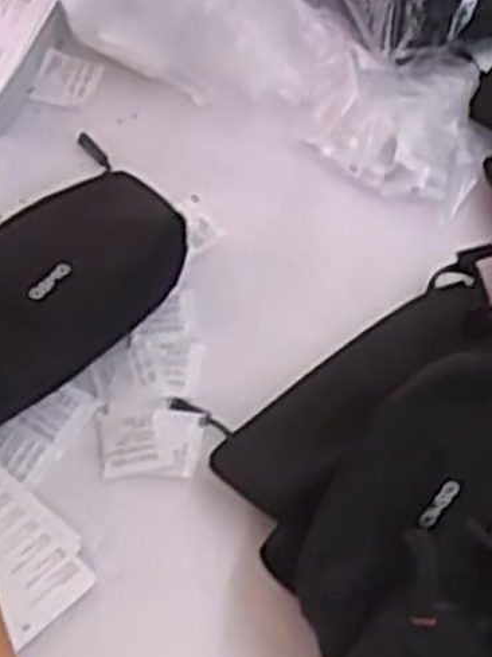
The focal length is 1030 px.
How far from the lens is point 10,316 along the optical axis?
59.4cm

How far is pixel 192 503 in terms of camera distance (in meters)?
0.567

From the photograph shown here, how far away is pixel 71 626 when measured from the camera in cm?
54.4

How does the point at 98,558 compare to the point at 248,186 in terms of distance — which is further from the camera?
the point at 248,186

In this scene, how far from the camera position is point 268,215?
2.195 feet

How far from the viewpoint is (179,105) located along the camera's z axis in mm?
710

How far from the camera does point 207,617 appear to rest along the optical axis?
1.768 feet

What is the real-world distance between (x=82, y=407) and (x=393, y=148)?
0.255m

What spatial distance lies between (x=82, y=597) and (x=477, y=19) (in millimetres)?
447

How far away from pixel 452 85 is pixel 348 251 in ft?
0.473

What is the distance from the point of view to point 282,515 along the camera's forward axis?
54.5 cm

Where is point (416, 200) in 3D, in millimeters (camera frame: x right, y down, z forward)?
(110, -81, 671)

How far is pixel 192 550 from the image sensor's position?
0.556 m

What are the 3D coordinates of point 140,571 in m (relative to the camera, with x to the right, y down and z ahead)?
(-0.057, 0.131, 0.555)

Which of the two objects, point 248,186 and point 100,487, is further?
point 248,186

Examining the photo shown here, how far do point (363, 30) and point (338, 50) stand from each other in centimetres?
2.9

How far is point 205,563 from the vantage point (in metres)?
0.551

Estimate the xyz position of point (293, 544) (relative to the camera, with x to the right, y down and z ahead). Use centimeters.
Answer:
(2.5, 11.4, 53.3)

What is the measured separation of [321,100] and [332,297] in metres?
0.130

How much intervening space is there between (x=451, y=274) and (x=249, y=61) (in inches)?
7.21

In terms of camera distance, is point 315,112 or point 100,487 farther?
point 315,112
